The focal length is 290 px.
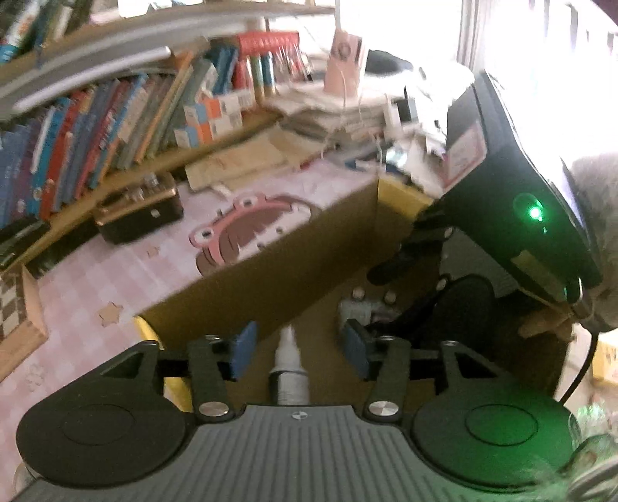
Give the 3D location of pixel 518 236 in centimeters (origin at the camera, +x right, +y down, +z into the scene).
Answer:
(6.2, -0.6, 6.4)

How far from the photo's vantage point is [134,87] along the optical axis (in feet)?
1.33

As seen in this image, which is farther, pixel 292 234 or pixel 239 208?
pixel 239 208

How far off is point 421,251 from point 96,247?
0.45 m

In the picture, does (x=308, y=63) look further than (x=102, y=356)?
Yes

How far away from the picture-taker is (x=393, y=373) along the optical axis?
0.07 meters

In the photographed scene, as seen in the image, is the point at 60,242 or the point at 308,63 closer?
the point at 60,242

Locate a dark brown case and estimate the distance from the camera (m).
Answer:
(139, 209), 0.364 m

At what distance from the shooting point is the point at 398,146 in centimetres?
55.4

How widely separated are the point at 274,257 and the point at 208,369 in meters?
0.14

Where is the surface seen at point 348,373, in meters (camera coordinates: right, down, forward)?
(0.046, 0.107, 0.250)

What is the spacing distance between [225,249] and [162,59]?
41.8 cm

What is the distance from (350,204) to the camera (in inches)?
9.76

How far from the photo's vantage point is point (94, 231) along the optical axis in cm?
41.3

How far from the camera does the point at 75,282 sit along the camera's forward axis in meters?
0.33

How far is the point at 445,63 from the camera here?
207.6 centimetres

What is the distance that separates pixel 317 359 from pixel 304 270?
86 mm

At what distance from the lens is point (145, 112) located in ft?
1.50
